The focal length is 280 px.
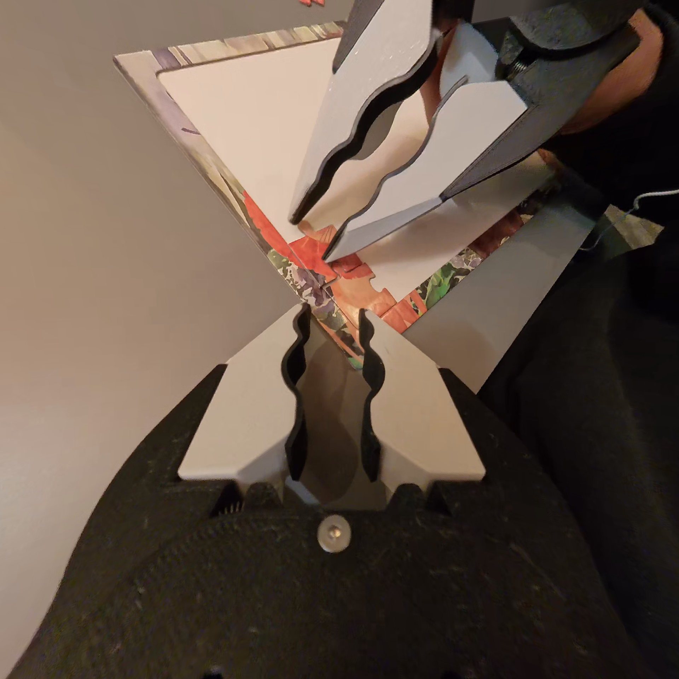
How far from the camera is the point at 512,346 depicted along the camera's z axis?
0.198 m

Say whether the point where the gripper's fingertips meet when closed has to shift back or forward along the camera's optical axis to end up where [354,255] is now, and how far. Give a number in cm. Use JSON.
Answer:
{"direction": "forward", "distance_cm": 2.2}

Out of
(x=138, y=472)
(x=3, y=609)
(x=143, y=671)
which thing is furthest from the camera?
(x=3, y=609)

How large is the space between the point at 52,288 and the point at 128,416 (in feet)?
0.208

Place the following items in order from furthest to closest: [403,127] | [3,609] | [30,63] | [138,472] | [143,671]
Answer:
[403,127] → [30,63] → [3,609] → [138,472] → [143,671]

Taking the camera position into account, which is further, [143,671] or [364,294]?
[364,294]

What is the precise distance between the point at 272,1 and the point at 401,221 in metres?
0.217

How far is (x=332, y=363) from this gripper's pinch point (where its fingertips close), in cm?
2.8

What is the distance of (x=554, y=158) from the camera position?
277mm

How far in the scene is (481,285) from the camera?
0.203 m

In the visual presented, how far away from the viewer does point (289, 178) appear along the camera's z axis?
0.174 meters

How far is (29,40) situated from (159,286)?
145 millimetres

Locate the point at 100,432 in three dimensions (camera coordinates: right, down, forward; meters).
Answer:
(-0.095, 0.037, 0.113)

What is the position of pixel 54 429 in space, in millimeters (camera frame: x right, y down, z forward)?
(-109, 35, 109)

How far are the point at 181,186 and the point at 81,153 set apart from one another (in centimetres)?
4.5

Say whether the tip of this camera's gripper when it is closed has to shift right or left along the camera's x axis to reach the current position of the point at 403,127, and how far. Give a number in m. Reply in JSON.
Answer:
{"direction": "right", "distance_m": 0.049}

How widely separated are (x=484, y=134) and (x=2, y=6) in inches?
9.63

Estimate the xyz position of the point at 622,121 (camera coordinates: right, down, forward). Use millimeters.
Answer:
(176, -136, 177)

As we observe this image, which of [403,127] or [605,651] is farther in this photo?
[403,127]

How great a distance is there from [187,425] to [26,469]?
84 mm

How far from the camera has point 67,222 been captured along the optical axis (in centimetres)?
12.9

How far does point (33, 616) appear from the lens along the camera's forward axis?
3.75 inches

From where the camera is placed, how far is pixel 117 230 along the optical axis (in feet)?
0.442

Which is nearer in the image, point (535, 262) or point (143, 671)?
point (143, 671)

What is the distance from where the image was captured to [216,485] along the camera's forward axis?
0.202 feet

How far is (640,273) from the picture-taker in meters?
0.195

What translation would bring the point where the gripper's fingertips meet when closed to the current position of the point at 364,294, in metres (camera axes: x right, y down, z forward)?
(0.015, -0.013, 0.017)
